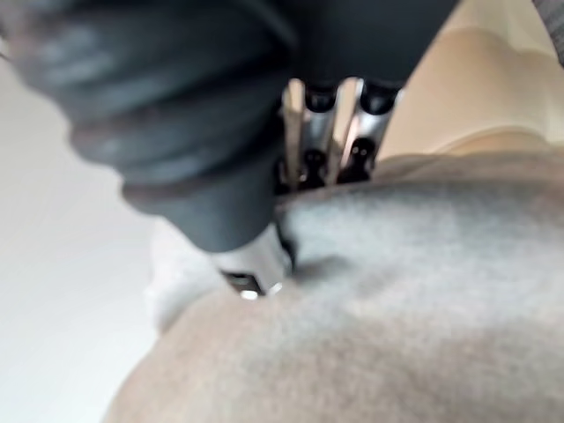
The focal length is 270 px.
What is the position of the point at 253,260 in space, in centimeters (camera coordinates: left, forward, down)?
(0.6, 7.7, 1.1)

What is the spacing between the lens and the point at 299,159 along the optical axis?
0.104 meters

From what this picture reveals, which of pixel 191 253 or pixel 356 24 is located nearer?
pixel 356 24

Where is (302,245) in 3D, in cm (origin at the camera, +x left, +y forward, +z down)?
(-0.9, 9.1, 0.8)

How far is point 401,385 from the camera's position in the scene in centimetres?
7.1

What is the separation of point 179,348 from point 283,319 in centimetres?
5.0

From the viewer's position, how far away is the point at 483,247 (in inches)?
3.18

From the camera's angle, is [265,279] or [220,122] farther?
[265,279]

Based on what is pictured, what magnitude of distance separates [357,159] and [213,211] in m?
0.063

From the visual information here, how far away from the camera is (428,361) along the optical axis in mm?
74

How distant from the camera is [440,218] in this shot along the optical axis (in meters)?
0.087

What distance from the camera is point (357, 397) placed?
71 millimetres

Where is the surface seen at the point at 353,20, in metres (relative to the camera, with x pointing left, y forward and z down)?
(-0.018, 0.060, -0.045)

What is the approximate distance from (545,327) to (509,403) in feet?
0.073

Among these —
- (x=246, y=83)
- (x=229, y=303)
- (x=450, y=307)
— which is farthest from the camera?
(x=229, y=303)

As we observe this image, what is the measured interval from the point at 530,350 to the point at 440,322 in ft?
0.070

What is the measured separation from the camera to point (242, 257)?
7.5 centimetres

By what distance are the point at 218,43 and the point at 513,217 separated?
0.302 ft

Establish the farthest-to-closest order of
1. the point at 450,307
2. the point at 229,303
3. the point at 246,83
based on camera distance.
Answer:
the point at 229,303, the point at 450,307, the point at 246,83

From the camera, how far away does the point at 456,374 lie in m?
0.071

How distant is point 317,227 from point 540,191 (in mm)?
67

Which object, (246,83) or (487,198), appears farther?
(487,198)

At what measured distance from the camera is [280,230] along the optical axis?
9.1cm
